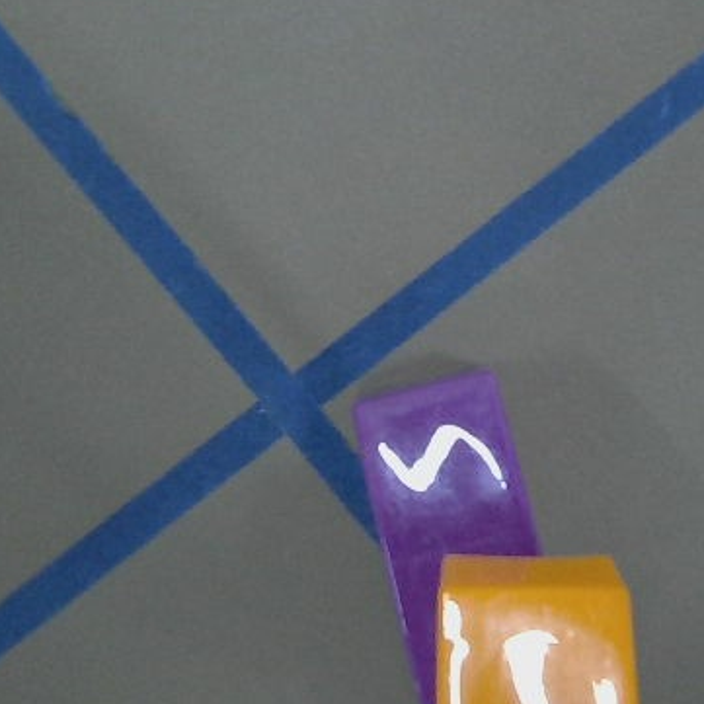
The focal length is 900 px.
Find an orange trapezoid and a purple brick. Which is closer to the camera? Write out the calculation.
Orange trapezoid: at (535, 693), depth ≈ 14.2 cm
Purple brick: at (441, 486), depth ≈ 18.4 cm
Depths: 14.2 < 18.4
Closer to the camera: orange trapezoid
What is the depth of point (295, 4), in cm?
19.9
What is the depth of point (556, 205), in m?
0.205
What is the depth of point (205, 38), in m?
0.199
